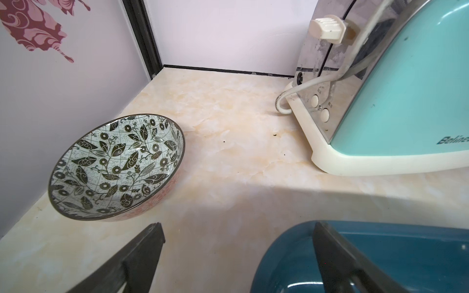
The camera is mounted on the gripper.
Query: Sideways and up-down adjustment to point the claw at the toaster?
(1) left by 12.0 centimeters, up by 5.7 centimeters
(2) right by 12.0 centimeters, up by 5.7 centimeters
(3) left by 12.0 centimeters, down by 5.7 centimeters
(4) right by 12.0 centimeters, down by 5.7 centimeters
Result: 2
Query: How far is the patterned bowl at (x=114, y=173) from where the picture was taken?
(1) 19.2 centimeters
(2) 35.8 centimeters
(3) 66.8 centimeters
Result: 1
Query: Please report the left/right offset of the patterned bowl from the gripper.
(1) left by 14.2 centimeters
(2) right by 14.2 centimeters
Result: 1
Query: How much farther forward along the gripper's pointing direction is the toaster than the fingertips?
(1) 12.1 centimeters
(2) 8.0 centimeters
(3) 5.3 centimeters
(4) 18.2 centimeters
Result: 2
